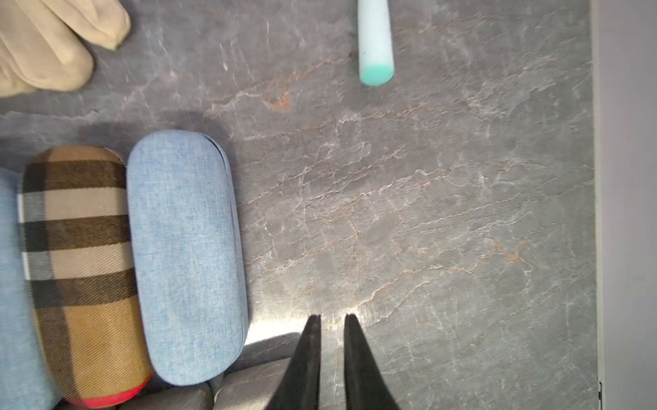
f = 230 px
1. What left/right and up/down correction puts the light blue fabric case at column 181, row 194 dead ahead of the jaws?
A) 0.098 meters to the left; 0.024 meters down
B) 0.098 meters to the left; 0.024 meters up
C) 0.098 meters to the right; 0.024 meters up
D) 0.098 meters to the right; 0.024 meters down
B
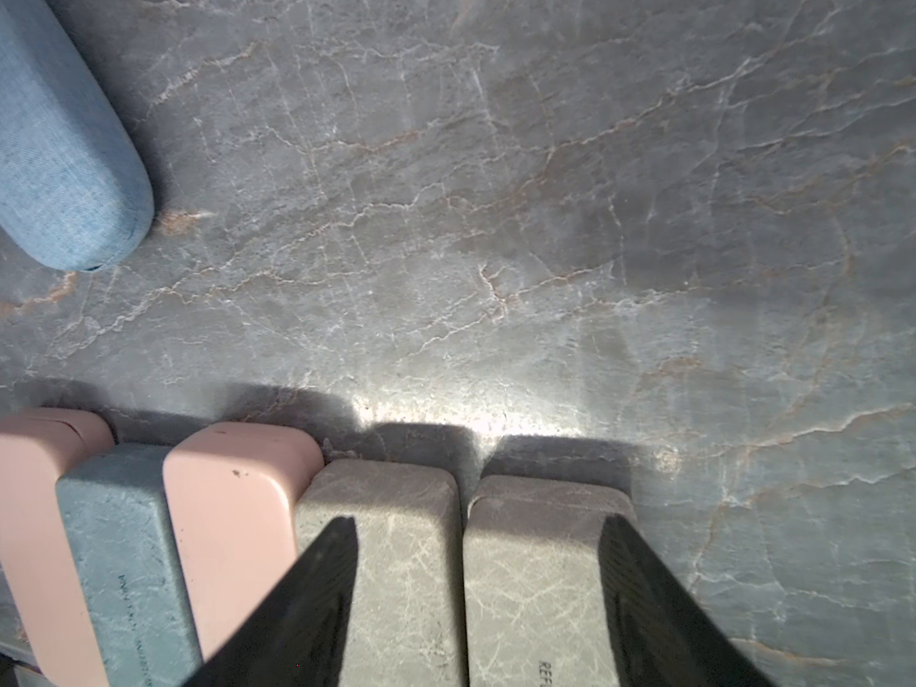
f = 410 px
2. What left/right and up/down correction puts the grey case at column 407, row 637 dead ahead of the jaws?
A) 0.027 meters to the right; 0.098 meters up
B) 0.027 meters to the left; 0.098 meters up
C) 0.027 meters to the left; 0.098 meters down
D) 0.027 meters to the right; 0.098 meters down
C
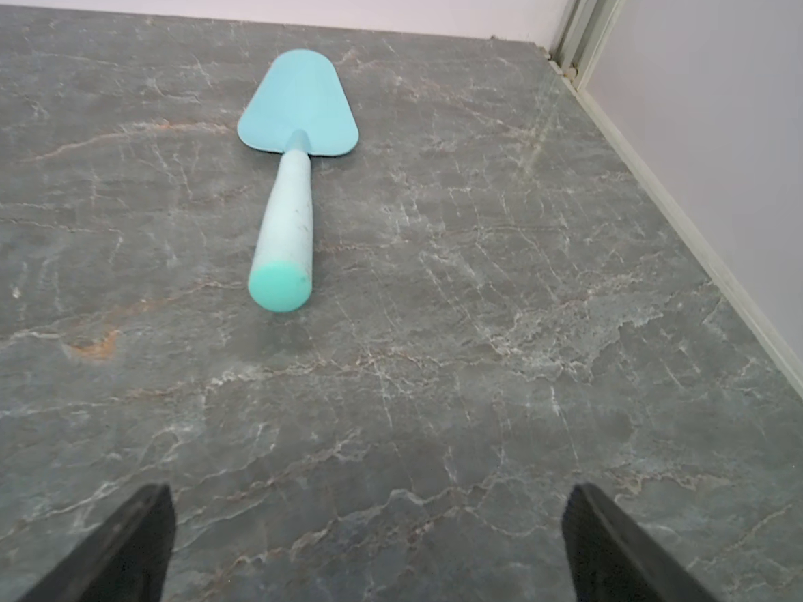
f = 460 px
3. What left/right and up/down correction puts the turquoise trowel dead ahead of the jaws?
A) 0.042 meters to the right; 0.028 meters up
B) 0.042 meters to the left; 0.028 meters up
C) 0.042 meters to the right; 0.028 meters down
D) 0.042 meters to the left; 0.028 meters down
B
